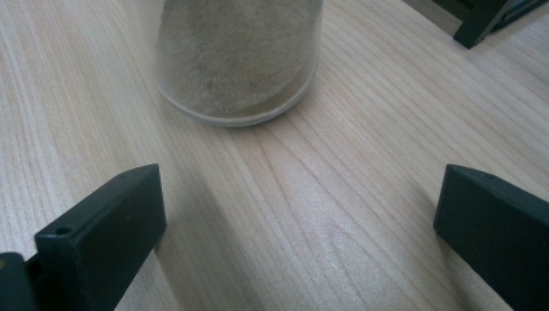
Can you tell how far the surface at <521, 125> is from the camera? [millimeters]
Roughly 120 millimeters.
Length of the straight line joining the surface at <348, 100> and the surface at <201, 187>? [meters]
Roughly 0.074 meters.
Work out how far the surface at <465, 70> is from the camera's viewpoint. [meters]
Roughly 0.134 meters.
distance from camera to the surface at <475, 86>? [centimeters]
Roughly 13.0 centimeters.
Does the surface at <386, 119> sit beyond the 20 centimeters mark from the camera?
No.
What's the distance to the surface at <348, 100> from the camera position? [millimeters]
Roughly 126 millimeters.
